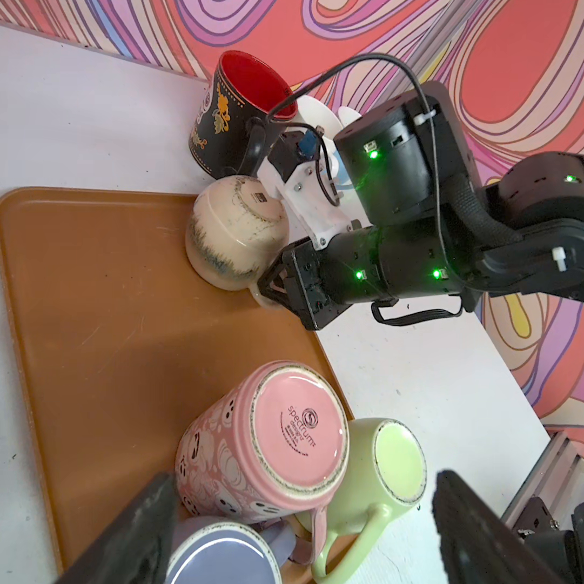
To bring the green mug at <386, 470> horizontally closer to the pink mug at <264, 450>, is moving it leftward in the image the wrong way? no
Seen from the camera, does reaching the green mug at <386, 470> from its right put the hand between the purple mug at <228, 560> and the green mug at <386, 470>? no
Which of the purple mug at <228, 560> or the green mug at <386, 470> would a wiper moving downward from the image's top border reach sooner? the green mug
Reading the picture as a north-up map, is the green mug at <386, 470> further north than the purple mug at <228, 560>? yes
